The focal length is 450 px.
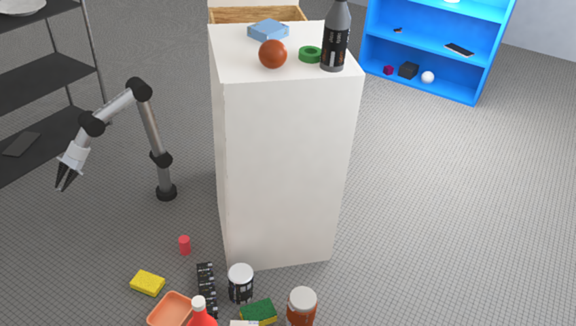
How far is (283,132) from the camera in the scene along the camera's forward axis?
1.100 metres

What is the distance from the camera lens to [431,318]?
1.335 meters

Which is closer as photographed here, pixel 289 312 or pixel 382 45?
pixel 289 312

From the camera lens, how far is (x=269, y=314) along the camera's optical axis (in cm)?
127.4

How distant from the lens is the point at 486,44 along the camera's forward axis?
2.237 m

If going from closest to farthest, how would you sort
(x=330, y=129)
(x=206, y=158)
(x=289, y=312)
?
(x=330, y=129)
(x=289, y=312)
(x=206, y=158)

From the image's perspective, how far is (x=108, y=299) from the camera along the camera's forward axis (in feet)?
4.331

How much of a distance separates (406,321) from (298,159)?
59.4cm

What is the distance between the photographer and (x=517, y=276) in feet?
4.833

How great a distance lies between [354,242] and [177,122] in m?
0.981

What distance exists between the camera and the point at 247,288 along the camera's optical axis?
129.1 cm

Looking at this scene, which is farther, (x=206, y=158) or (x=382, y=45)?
(x=382, y=45)

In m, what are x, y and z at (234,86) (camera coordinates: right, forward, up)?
(-0.118, 0.989, 0.168)

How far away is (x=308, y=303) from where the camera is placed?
1197 millimetres

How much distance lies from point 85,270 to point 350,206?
0.923 metres

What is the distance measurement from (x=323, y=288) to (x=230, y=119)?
0.650 metres

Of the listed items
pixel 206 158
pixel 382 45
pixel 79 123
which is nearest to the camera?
pixel 79 123

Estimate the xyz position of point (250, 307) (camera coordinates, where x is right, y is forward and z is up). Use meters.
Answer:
(-0.106, 1.287, -0.412)

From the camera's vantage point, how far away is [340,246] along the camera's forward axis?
1528 mm

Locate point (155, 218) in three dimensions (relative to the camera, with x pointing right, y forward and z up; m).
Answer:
(-0.464, 1.576, -0.193)

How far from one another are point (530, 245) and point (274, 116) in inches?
43.15

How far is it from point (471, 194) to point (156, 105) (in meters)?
1.436

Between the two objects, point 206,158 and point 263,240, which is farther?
point 206,158
